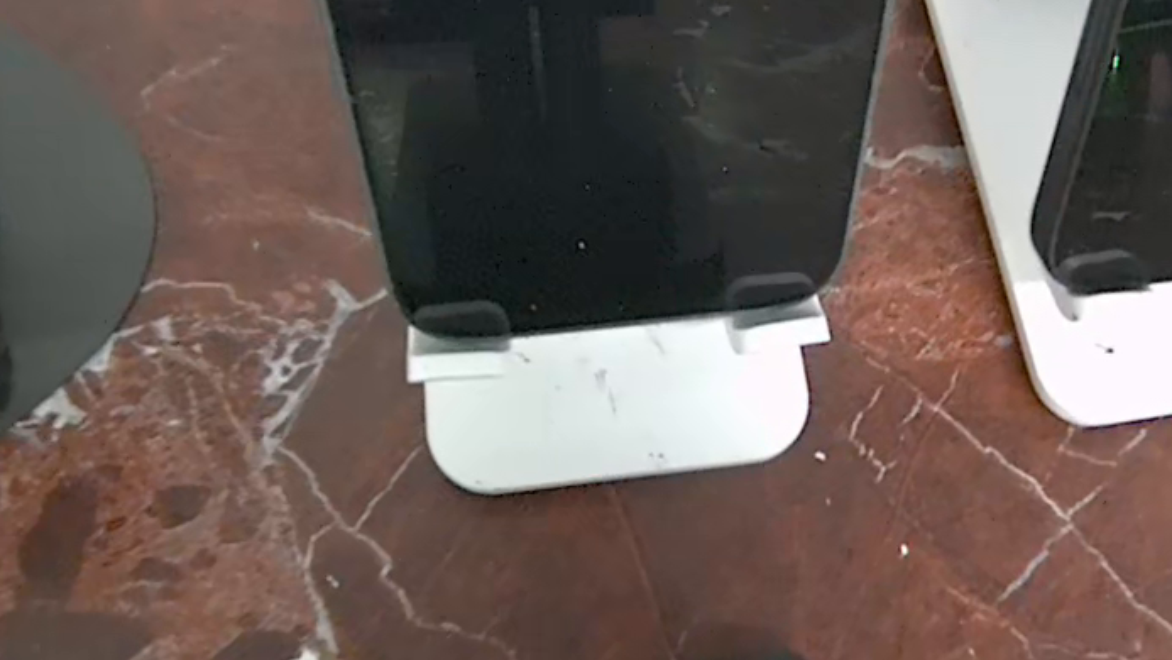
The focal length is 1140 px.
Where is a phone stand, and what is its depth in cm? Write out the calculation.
Pixel: (657, 396)
Edges: (426, 414), (807, 384)
Size in the image = √((807 - 426)² + (414 - 384)²) = 382 px
Physical size ≈ 6.6 cm
Distance = focal length · physical size / size in the image = 1140 · 6.6 / 382 = 19.7 cm
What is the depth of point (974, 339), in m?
0.221
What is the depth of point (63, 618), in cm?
18.1
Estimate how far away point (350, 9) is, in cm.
13.4
